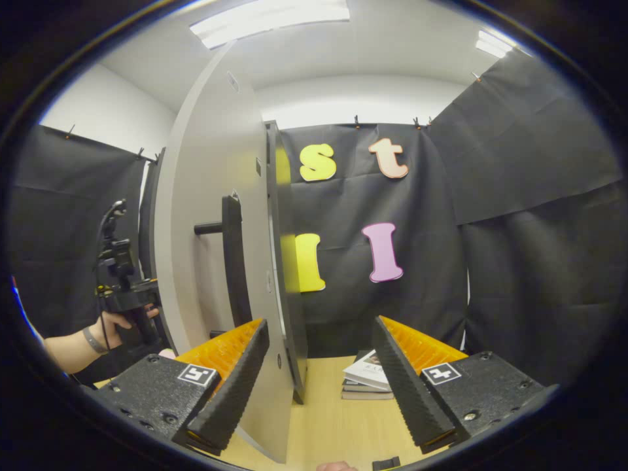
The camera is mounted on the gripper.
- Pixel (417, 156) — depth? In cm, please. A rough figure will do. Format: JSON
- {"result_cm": 95}
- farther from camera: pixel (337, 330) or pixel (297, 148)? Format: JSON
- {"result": "pixel (297, 148)"}
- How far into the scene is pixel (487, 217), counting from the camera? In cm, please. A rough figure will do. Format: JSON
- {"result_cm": 66}
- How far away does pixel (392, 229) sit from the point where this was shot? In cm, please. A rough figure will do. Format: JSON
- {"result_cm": 91}
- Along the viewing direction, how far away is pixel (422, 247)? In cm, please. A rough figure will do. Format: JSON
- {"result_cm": 88}
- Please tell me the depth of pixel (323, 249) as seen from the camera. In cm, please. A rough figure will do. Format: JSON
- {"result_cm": 99}
